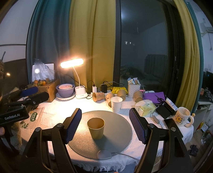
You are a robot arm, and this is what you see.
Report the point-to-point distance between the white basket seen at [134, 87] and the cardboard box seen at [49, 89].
approx 65.8 cm
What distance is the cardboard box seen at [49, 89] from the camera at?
Around 50.3 cm.
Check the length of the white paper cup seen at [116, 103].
10.1 cm or so.
